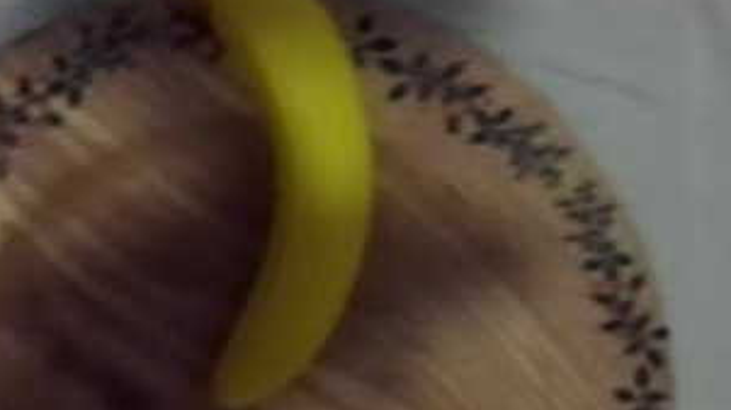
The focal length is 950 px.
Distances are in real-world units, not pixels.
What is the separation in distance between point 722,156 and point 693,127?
0.018 metres

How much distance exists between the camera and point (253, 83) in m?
0.292

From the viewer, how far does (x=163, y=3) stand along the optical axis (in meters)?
0.300

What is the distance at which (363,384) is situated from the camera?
0.317 metres

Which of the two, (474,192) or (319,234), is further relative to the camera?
(474,192)

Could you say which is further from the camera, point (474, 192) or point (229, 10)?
point (474, 192)

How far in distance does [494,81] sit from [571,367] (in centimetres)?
10.6

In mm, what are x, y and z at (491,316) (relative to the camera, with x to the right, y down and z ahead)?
(44, 39, 328)

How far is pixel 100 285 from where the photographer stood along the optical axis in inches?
11.75

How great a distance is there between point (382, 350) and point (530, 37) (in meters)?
0.125

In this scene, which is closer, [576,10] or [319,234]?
[319,234]

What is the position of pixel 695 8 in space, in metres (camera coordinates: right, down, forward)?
(0.130, -0.081, 0.356)

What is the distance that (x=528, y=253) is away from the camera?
1.082ft

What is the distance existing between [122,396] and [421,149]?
0.130 metres

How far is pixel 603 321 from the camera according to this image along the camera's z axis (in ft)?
1.093

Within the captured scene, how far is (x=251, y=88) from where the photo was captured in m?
0.309

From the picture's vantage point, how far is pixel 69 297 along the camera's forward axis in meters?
0.296

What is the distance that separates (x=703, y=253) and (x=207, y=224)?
18.9 centimetres

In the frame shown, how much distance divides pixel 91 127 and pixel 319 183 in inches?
3.11

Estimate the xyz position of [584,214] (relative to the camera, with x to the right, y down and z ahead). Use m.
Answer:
(0.078, 0.003, 0.332)

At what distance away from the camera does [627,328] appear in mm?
334
